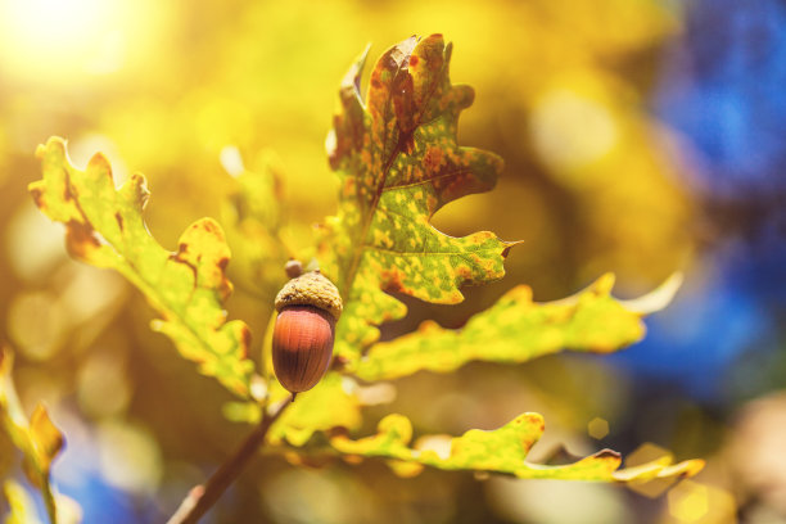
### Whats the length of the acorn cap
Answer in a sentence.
The length of the acorn cap is about 0.5 inches.

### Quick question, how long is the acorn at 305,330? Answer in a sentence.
The longest side of the acorn at 305,330 is approximately 1.0 inches.

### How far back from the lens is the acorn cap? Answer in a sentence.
Judging by eye, the acorn cap is 7.5 inches from the camera.

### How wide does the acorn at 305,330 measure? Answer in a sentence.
To fit around the acorn at 305,330, the fingers should spread 0.5 inches.

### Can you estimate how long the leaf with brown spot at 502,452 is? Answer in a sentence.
The physical length of the leaf with brown spot at 502,452 comes to roughly 3.3 inches.

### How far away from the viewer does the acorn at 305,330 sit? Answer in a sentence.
The acorn at 305,330 appears at a camera distance of 7.1 inches.

